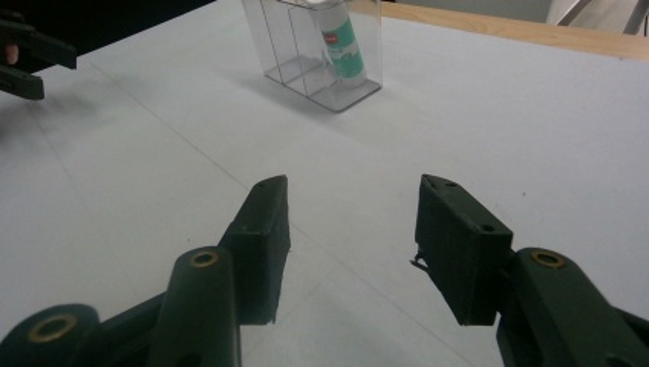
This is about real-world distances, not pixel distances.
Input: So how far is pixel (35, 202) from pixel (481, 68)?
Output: The vector from pixel (35, 202) to pixel (481, 68) has a length of 15.8 in.
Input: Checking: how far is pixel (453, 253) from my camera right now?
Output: The picture puts pixel (453, 253) at a depth of 3.2 in.
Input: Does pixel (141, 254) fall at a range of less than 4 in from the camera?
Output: no
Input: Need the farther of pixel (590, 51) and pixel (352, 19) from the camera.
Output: For pixel (590, 51) versus pixel (352, 19), the deeper object is pixel (590, 51).
